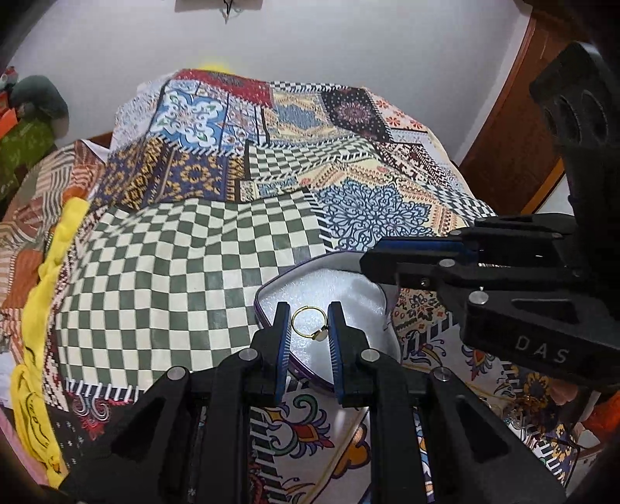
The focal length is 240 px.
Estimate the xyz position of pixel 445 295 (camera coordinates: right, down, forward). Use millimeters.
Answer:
(52, 17, 80)

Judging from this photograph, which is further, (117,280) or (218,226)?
(218,226)

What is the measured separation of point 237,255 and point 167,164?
19.3 cm

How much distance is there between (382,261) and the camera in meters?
0.116

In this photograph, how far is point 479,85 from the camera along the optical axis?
117.1cm

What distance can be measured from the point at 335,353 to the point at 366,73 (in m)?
1.482

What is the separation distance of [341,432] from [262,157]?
36.0cm

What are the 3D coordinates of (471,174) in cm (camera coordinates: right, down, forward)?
(139.0, -65.2, 164.2)

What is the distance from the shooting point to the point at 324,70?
102.0cm

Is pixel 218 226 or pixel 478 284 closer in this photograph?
pixel 478 284

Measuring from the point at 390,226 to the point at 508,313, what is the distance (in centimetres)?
18.0

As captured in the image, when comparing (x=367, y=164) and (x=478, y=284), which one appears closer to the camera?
(x=478, y=284)

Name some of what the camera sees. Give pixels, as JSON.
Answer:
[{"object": "gold ring", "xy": [310, 323]}]

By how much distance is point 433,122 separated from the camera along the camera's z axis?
1.456m

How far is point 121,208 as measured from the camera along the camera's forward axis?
0.199 m

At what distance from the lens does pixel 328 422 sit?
0.413 ft

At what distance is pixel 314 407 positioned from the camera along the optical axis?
0.437 feet

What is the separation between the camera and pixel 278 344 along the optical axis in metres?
0.086
